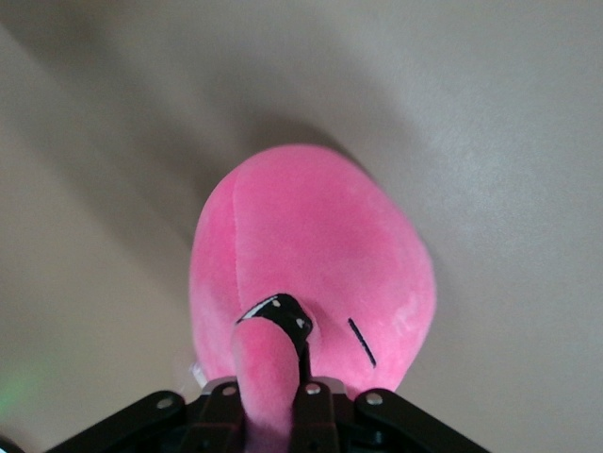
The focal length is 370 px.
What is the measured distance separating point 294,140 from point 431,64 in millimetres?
109

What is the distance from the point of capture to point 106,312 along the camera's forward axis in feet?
1.200

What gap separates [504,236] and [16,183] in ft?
1.409

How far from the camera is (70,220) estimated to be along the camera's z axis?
342mm

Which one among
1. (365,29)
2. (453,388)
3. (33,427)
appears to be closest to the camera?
(365,29)

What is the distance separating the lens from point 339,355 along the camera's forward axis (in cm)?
20.4

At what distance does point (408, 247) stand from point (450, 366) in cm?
12.3

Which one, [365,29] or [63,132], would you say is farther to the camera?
[63,132]

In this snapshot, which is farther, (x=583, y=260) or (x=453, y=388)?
(x=453, y=388)

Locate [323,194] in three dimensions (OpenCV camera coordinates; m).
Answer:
(0.013, -0.022, 0.247)

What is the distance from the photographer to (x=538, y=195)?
0.255m

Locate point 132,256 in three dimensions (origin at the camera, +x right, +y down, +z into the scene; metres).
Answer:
(-0.160, 0.026, 0.339)

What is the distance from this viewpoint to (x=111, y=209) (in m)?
0.329

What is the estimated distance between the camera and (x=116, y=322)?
366 millimetres

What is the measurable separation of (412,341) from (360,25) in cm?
21.8

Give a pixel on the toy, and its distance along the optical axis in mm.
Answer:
(311, 245), 223 mm

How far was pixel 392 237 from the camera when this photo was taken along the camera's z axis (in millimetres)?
252

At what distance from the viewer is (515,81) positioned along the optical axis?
0.239 metres
